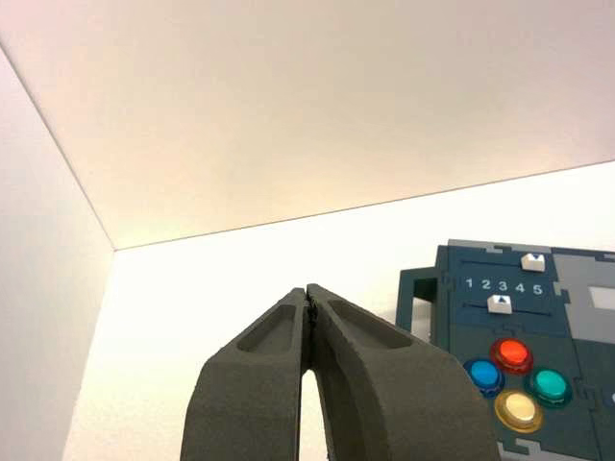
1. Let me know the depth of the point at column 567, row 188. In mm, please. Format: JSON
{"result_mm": 631}
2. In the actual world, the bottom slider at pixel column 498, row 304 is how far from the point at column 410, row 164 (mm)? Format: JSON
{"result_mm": 279}
